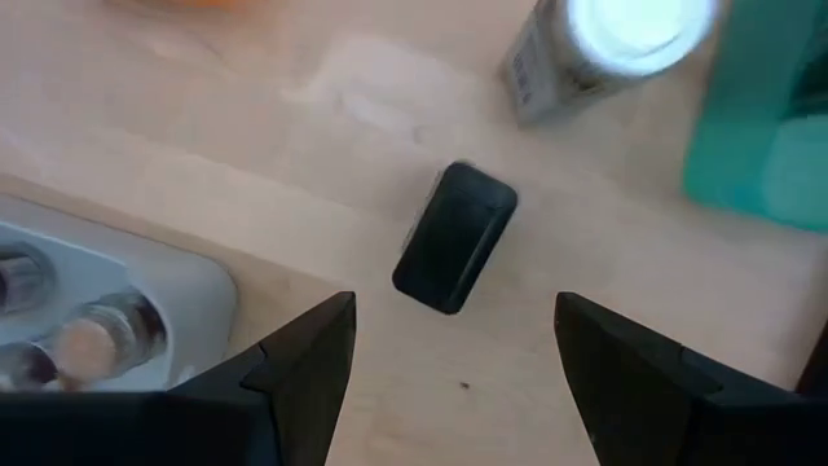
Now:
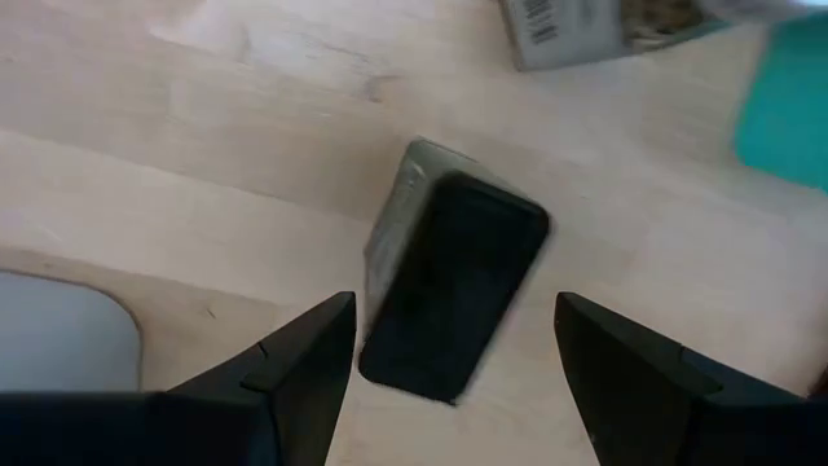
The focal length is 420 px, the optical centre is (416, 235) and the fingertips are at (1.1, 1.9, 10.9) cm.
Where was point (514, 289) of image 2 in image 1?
[489, 250]
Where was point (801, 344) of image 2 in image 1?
[775, 356]
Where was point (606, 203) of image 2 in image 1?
[587, 224]
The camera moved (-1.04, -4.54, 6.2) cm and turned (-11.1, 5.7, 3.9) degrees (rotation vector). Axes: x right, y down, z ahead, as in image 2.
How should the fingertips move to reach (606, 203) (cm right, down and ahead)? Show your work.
Match in image 1: (587, 224)
Lens distortion: small
Corrected for the turn = (587, 224) rotated by (11.1, -5.7, -3.9) degrees = (540, 133)
Shift in y = 133 - 203 = -70 px
Pixels from centre = 133 - 235 = -102 px
Depth = (focal length × move down - pixels from centre × move ahead) / shift = (420 × (-4.54) - (-102) × 6.2) / (-70) = (-1906.8 - (-632.4)) / (-70) = -1274.4 / (-70) = 18.2 cm
Right of the camera = (x - centre x) × depth / focal length = (606 - 416) × 18.2 / 420 = 8.2 cm
Down from the camera = (y - centre y) × depth / focal length = (203 - 235) × 18.2 / 420 = -1.4 cm
Offset = (right, down, depth) - fingertips = (8.2, -1.4, 18.2) - (1.1, 1.9, 10.9) = (7.1, -3.3, 7.3) cm
If I closed now, would that point be between the fingertips? no
